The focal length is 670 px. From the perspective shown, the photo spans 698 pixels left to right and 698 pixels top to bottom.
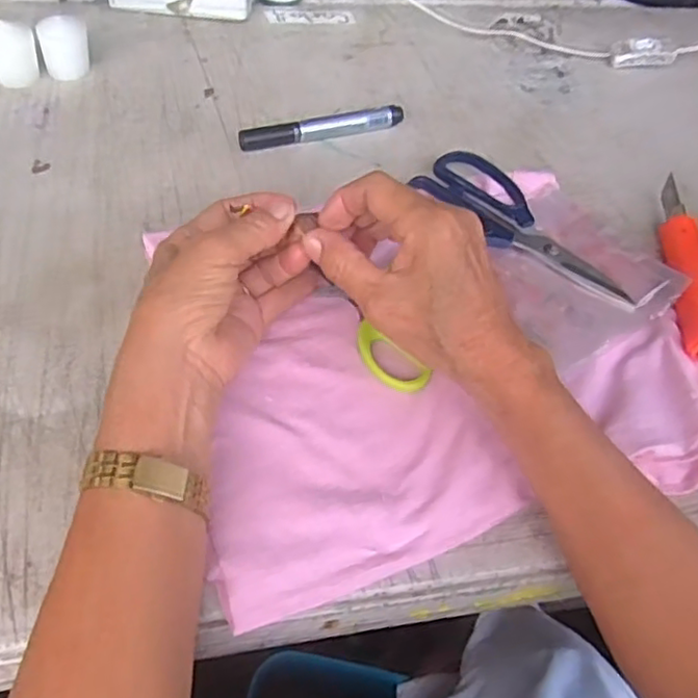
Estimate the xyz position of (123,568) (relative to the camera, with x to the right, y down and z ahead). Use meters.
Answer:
(-0.086, 0.083, 0.256)

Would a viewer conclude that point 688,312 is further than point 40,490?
Yes

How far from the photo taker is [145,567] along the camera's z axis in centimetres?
26.0

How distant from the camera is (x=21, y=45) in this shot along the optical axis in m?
0.502

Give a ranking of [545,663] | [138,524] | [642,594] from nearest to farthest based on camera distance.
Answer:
[138,524] < [642,594] < [545,663]

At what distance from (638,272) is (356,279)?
225mm

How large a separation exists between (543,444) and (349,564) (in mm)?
105

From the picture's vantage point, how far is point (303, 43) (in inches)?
24.32

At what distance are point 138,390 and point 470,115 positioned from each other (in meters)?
0.416

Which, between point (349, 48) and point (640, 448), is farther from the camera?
point (349, 48)

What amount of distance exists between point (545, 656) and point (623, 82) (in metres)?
0.509

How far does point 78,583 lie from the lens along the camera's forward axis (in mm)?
256

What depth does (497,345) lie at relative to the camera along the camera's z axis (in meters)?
0.314

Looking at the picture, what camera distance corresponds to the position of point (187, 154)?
48.3 cm

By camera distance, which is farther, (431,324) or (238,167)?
(238,167)

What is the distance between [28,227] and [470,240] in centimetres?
28.4

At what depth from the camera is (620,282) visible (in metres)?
0.447

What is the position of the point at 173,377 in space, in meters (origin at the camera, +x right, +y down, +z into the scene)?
(-0.077, 0.012, 0.291)

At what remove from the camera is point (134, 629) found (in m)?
0.248

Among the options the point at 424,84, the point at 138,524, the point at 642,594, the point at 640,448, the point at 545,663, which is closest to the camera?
the point at 138,524

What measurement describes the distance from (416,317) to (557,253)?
186mm

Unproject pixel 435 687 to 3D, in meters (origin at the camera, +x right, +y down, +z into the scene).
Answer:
(0.070, 0.280, 0.587)

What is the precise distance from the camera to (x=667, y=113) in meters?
0.625
